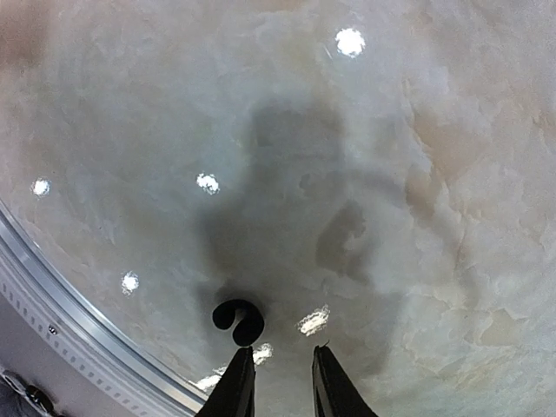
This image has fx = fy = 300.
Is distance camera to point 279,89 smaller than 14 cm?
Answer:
Yes
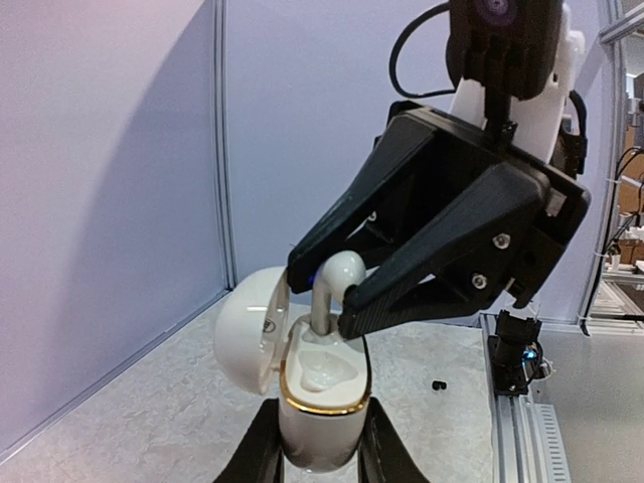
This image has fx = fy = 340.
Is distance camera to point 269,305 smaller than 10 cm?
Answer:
Yes
